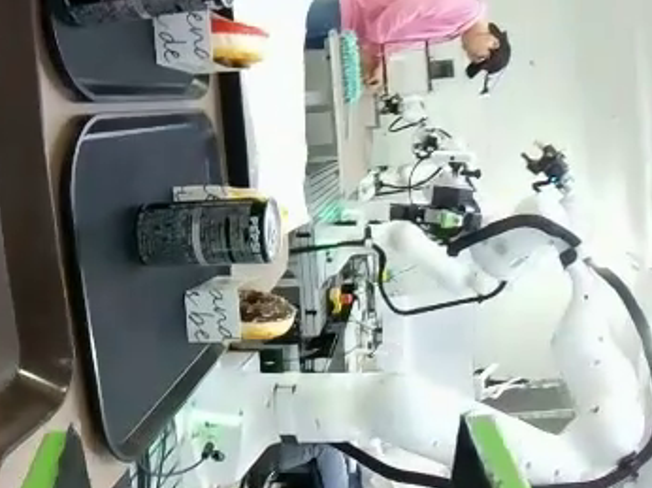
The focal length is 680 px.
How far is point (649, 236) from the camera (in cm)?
364.6
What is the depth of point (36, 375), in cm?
38.1
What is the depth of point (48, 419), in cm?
36.3
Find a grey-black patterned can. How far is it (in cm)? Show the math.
Position in the image: (236, 230)
Opposite edges: (208, 200), (208, 264)
Span in pixels = 264 − 200 = 64 px
Actual span ≈ 5.2 cm
Depth = focal length × actual span / span in pixels = 680 × 5.2 / 64 = 55.2 cm
